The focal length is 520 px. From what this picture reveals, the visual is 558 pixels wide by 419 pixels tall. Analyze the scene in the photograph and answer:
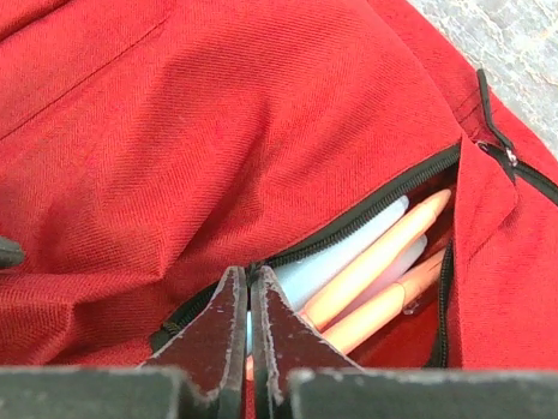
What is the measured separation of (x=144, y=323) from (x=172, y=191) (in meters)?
0.050

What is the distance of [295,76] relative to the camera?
217 millimetres

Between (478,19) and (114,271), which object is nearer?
(114,271)

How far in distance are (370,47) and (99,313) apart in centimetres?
15.4

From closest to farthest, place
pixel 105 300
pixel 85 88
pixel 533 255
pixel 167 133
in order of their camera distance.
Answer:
pixel 105 300, pixel 167 133, pixel 85 88, pixel 533 255

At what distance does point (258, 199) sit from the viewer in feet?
0.690

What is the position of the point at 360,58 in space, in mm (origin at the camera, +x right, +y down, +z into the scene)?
(34, -64, 223)

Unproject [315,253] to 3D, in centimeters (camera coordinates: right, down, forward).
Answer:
(1.4, 1.8, 21.1)

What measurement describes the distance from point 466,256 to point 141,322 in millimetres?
142

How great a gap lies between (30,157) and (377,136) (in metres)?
0.143

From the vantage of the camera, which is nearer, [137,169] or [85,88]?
[137,169]

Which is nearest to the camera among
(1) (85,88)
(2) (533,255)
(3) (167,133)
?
(3) (167,133)

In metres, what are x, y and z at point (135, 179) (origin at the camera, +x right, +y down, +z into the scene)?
(-0.054, -0.011, 0.191)

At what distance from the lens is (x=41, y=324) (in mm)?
165

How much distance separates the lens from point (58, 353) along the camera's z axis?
0.172 m

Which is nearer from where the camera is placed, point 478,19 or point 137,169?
point 137,169

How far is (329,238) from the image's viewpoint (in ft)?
0.688

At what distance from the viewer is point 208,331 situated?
9.5cm

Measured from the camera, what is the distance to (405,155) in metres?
0.225

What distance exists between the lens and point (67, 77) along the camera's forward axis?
229mm

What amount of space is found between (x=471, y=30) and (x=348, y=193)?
21.2cm

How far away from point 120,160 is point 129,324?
0.061 metres

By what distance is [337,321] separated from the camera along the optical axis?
21.6 centimetres
